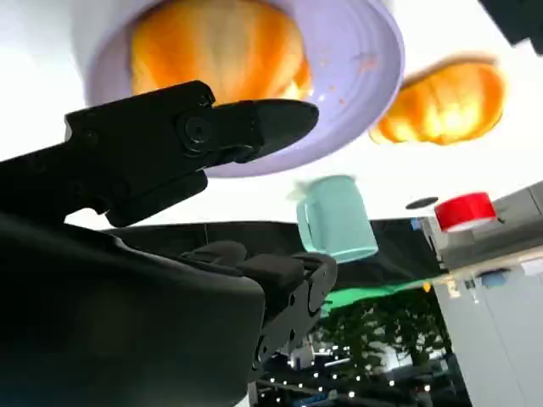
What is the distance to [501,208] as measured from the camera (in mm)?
1736

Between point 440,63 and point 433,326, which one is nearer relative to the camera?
point 440,63

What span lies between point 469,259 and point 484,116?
73.94 inches

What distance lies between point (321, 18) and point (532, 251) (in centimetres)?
179.7

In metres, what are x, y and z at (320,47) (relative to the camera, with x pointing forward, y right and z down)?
(0.201, 0.029, -0.097)

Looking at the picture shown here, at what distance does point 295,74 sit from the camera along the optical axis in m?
0.181

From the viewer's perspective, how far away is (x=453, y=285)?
2.190 meters

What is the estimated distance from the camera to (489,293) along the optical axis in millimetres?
2022

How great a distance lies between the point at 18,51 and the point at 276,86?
142 millimetres

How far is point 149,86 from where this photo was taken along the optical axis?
6.45 inches

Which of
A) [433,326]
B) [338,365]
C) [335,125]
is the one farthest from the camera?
[338,365]

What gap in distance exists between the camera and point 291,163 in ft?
0.996

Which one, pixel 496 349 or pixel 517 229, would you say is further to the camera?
pixel 496 349

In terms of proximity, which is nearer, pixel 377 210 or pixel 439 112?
pixel 439 112

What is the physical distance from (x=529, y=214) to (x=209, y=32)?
6.598 feet

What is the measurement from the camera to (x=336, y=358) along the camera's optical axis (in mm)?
4576

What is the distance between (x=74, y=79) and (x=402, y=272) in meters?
0.921

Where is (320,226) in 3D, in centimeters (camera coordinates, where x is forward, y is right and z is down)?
(38.8, 5.6, 2.4)

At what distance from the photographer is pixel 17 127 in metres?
0.235

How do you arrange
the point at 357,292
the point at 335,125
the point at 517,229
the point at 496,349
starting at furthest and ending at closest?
the point at 496,349 > the point at 517,229 > the point at 357,292 > the point at 335,125

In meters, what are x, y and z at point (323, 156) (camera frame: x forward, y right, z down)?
(0.293, 0.046, -0.044)

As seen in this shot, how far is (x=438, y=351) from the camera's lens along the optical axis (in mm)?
3786

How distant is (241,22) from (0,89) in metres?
0.159
